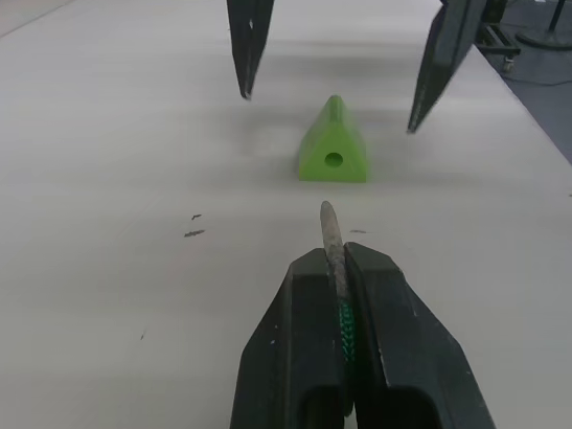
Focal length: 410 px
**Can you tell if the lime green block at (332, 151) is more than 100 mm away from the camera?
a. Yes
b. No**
a.

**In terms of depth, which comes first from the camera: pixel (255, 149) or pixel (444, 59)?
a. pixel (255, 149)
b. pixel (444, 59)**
b.

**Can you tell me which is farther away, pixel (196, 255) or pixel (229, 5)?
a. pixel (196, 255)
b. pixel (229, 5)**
b.

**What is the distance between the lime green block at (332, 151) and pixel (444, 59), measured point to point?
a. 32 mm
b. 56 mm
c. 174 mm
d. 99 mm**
b.

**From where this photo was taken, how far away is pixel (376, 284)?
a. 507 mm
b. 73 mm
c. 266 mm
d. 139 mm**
b.

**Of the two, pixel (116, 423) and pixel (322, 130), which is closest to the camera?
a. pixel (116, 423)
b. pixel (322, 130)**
a.

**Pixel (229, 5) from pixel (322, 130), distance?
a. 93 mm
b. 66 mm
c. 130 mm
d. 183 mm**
b.

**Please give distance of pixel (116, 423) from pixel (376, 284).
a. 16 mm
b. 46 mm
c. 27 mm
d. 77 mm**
d.

